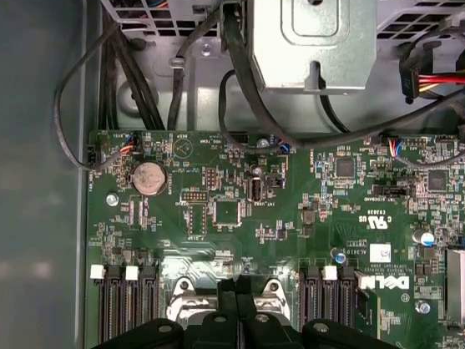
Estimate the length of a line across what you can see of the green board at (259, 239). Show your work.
Actual size ≈ 23.3 cm
Opposite edges: (88, 239), (459, 241)
Apparent size = √((459 − 88)² + (241 − 239)²) = 371 px
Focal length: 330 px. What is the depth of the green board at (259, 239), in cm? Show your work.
Depth = focal length × actual size ÷ apparent size = 330 × 23.3 ÷ 371 = 20.7 cm
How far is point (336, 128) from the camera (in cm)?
22.1
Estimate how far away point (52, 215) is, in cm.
17.0
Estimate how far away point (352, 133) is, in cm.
20.0
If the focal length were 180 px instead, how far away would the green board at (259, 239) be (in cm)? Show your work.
Depth = focal length × actual size ÷ apparent size = 180 × 23.3 ÷ 371 = 11.3 cm
